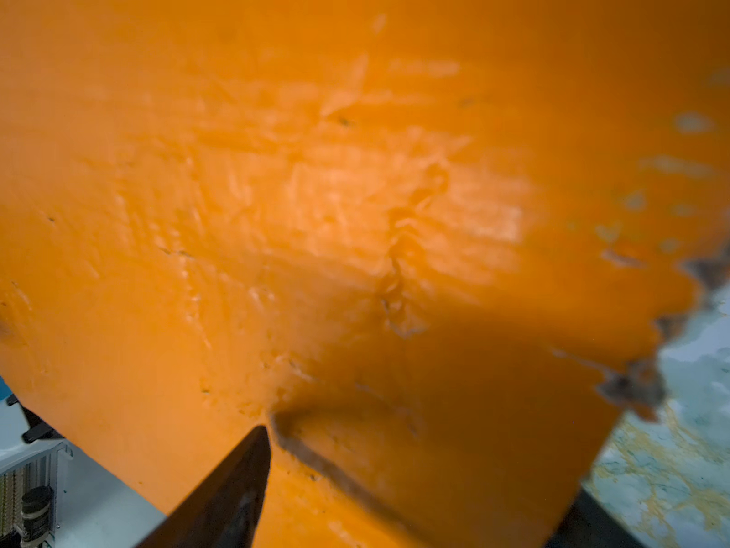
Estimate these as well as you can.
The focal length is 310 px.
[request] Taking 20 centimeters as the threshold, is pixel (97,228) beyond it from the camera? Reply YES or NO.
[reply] NO
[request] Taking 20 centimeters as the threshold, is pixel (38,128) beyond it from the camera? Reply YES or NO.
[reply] NO
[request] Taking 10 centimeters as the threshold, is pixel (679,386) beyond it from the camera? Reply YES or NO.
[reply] YES
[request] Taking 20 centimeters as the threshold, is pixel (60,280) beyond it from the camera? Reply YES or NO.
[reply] NO
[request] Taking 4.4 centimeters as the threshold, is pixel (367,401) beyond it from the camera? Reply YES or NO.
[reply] YES
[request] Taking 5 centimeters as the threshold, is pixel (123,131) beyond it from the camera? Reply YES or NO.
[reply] YES
